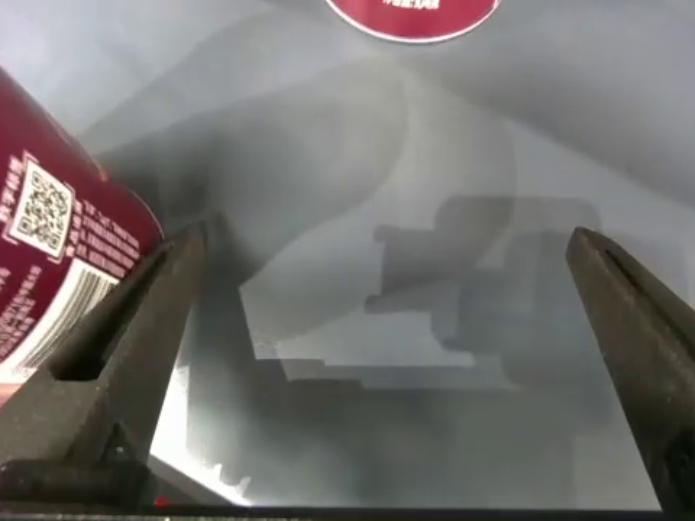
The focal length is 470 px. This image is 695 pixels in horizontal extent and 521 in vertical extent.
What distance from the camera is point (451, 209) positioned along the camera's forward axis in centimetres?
14.9

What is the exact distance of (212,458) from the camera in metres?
0.132

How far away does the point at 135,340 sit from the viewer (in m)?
0.089

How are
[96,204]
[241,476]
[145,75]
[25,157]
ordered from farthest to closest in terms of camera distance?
[145,75], [241,476], [96,204], [25,157]

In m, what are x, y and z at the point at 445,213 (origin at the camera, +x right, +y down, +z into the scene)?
(0.031, -0.014, 0.148)

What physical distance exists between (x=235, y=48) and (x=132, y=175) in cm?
5.6

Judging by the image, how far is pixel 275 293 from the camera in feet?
0.458

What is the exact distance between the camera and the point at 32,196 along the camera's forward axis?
81 millimetres

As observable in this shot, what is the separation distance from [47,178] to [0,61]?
4.07 inches

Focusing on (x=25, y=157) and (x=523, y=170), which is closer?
(x=25, y=157)

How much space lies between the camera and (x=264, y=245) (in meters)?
0.143

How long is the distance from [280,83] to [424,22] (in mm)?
53

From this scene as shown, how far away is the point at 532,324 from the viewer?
140 mm

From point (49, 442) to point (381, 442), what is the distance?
87 millimetres

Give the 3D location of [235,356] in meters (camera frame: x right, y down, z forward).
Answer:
(-0.032, 0.028, 0.137)

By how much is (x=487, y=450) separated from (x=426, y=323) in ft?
0.126

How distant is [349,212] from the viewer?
0.147 metres

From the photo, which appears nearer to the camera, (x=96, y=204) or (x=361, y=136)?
(x=96, y=204)

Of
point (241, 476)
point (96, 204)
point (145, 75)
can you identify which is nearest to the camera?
point (96, 204)

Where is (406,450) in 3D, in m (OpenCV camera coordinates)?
(0.016, 0.053, 0.132)

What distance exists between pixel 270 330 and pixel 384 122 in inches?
3.02

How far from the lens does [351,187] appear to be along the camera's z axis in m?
0.149
